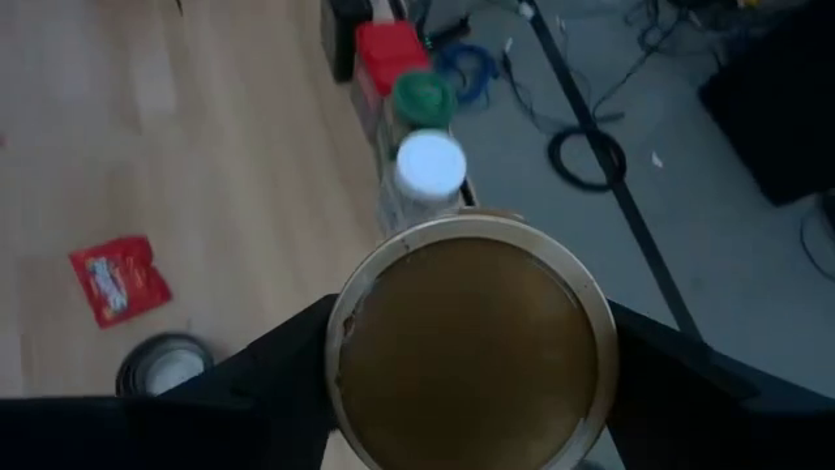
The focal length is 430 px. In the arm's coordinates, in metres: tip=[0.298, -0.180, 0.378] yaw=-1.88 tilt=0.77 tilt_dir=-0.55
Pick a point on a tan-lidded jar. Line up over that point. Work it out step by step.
Tan-lidded jar: at (471, 342)
Spot straight below the gripper: (463, 309)
Error right in the picture ~ -0.006 m
Error up in the picture ~ -0.012 m
Picture right, in the arm's axes = (cos(yaw), sin(yaw)) = (cos(-1.88), sin(-1.88)) = (-0.304, -0.953)
Picture up, in the arm's axes = (-sin(yaw), cos(yaw)) = (0.953, -0.304)
Move = error right * picture right + error up * picture up = -0.006 * (-0.304, -0.953) + (-0.012) * (0.953, -0.304) = (-0.010, 0.009) m
New position = tip + move = (0.298, -0.180) + (-0.010, 0.009) = (0.288, -0.171) m
Distance to move = sqrt((-0.010)**2 + 0.009**2) = 0.013 m
Lined up before the move (within 0.02 m)? 0.013 < 0.02, so yes
